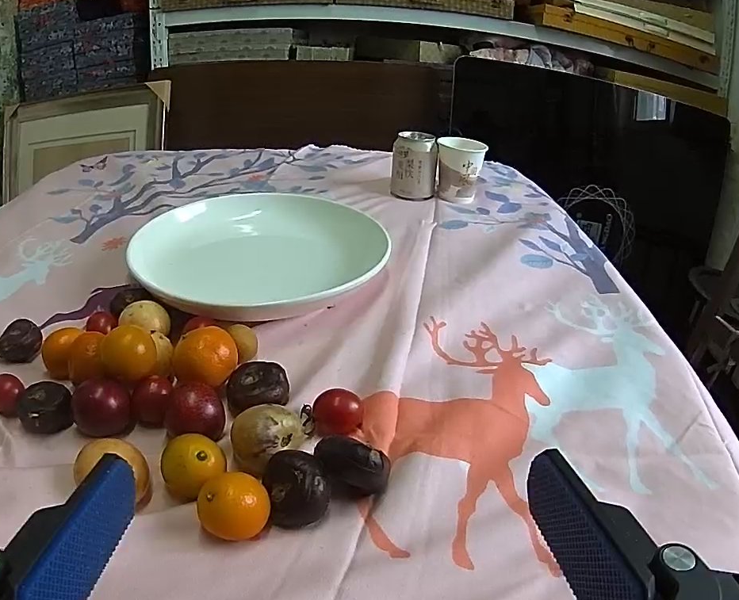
Find an orange. Give the pixel, then the depth in centimeters. Not visible? Then just say "NOT_FOUND".
Answer: (233, 506), 20.9 cm
camera to pixel (619, 588) distance pls
Answer: Looks like 6.5 cm.
The tablecloth @ (491, 572): more than 50 cm from the lens or not? Not visible? Then just say "NOT_FOUND".
Answer: No.
